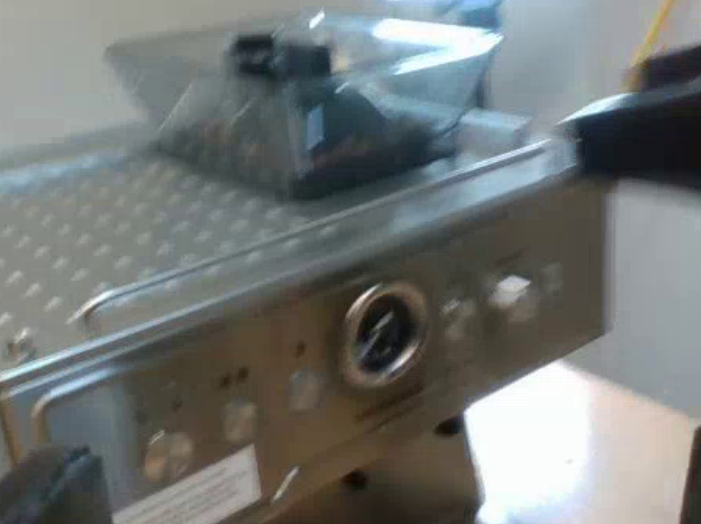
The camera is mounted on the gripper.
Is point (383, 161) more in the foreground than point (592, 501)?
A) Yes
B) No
A)
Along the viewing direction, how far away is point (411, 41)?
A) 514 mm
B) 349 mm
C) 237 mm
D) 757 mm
A)
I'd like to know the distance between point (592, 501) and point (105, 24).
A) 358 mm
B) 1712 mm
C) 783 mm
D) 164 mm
C)
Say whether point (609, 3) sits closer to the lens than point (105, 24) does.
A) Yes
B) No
B)
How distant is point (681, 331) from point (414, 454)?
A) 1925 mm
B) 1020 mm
B)
